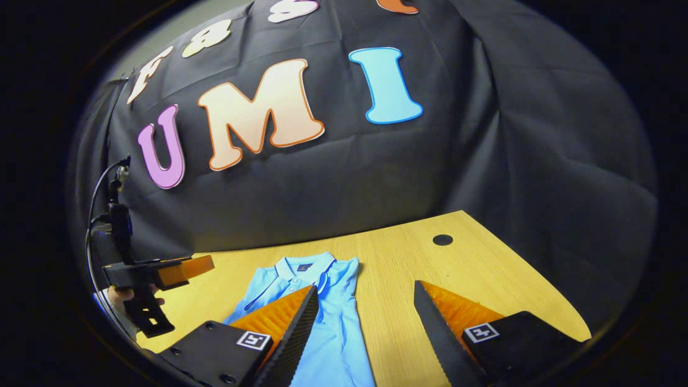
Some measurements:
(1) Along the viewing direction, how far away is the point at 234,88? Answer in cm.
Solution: 44.2 cm
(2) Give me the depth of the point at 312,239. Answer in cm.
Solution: 62.9 cm
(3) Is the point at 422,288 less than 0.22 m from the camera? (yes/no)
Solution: yes
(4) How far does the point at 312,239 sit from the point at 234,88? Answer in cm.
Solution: 60.1 cm
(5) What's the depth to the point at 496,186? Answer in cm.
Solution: 60.0 cm
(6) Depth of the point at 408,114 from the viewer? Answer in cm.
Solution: 51.7 cm
